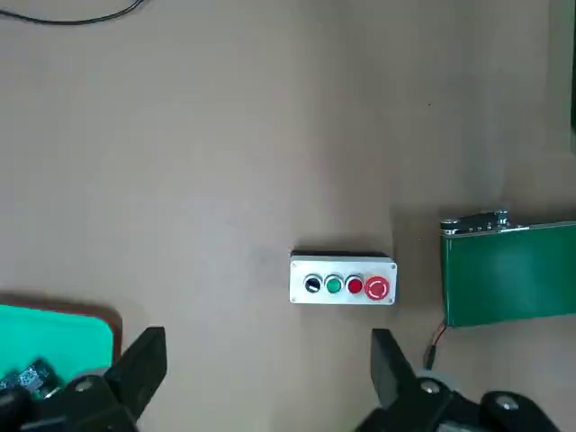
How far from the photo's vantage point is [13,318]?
61.9cm

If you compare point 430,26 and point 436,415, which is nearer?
point 436,415

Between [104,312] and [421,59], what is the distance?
706mm

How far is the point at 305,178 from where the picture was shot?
59.9 centimetres

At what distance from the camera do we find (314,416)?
0.667 metres

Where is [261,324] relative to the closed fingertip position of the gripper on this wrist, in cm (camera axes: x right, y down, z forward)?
(-4.3, 13.9, 48.2)

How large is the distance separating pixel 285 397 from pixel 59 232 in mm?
509

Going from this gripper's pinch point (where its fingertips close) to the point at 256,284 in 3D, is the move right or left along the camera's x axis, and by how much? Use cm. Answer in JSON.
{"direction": "left", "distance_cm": 5.2}

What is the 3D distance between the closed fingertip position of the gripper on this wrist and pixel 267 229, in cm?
45.8

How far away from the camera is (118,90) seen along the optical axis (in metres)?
0.574

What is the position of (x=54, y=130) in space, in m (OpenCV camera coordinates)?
(-0.396, -0.152, 0.583)

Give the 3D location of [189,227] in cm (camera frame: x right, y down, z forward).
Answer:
(-17.5, 1.1, 61.0)

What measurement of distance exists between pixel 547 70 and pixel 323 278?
1.664 ft

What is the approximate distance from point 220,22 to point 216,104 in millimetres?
129

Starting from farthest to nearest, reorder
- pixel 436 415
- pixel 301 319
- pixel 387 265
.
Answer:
pixel 301 319 → pixel 387 265 → pixel 436 415

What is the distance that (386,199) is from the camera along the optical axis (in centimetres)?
60.6

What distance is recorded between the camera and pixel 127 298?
2.061 ft

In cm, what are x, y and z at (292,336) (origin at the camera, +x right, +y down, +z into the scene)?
(0.6, 21.2, 64.3)

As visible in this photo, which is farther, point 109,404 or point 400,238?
point 400,238

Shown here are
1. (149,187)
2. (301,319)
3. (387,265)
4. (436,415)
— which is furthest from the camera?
(301,319)

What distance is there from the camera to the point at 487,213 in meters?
0.583

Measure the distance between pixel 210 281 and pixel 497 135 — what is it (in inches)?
21.99

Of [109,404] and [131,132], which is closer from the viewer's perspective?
[109,404]

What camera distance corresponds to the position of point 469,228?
55.9 cm

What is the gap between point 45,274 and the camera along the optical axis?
0.620m

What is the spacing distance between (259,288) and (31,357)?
1.426 ft

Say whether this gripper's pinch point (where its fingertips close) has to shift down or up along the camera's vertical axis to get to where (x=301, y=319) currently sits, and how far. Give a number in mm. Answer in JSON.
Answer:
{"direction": "down", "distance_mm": 129}
